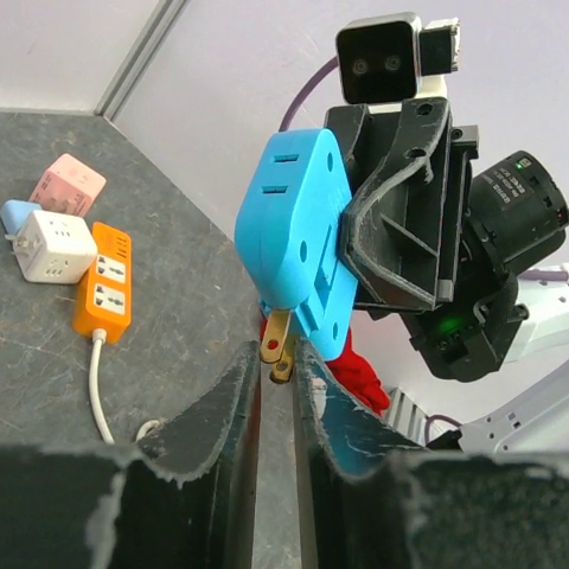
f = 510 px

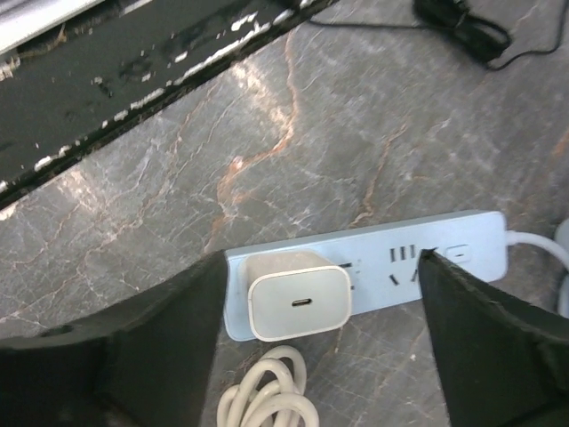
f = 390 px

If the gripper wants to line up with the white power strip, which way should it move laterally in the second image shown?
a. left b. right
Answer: b.
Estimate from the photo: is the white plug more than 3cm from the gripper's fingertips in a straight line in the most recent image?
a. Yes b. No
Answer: b.
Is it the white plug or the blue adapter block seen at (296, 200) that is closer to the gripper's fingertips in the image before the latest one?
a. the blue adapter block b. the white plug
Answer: a.
